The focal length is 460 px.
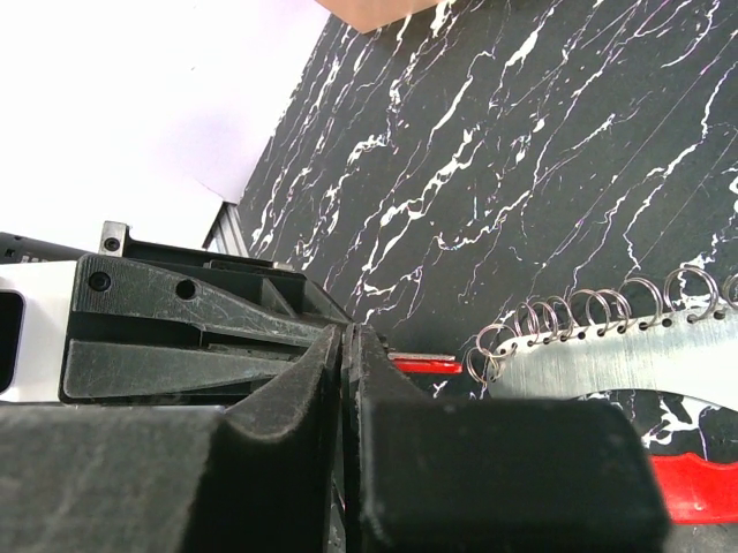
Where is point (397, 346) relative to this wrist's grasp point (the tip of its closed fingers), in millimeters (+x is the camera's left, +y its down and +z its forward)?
(-29, 33, 197)

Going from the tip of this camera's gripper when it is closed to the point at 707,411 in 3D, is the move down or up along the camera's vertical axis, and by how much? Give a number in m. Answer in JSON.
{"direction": "down", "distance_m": 0.038}

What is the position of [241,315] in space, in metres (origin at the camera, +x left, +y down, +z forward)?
(0.047, 0.013, 0.166)

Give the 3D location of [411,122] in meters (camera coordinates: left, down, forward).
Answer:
(-0.037, -0.141, 0.403)

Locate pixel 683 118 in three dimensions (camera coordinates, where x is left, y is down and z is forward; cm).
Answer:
(-15.6, -8.1, 22.3)

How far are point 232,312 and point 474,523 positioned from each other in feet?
0.487

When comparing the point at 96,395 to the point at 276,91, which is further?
the point at 276,91

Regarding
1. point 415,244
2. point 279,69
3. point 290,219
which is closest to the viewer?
point 415,244

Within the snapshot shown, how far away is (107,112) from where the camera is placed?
60.1cm

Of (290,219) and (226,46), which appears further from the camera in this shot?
(226,46)

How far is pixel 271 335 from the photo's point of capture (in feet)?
0.542

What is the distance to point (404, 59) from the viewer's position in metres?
0.437

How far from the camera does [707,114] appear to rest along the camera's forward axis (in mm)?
215

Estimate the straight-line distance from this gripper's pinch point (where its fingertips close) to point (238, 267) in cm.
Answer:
8.4

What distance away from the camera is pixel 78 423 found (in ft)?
0.109

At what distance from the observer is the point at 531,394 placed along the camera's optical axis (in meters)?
0.250

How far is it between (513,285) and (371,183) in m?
0.197

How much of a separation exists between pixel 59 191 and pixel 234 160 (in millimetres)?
247

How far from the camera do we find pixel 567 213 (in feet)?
0.854

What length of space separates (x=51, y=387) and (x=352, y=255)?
281 mm

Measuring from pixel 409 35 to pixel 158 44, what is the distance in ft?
1.132

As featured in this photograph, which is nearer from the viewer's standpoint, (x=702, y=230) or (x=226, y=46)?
(x=702, y=230)

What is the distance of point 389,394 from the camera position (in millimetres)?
85

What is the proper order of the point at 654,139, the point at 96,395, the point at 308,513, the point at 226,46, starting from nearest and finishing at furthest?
the point at 308,513, the point at 96,395, the point at 654,139, the point at 226,46

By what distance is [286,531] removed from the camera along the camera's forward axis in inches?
2.45

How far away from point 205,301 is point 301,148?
446 millimetres

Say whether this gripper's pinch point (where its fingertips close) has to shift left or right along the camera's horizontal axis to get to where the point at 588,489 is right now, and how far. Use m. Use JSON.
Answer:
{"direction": "right", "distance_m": 0.023}
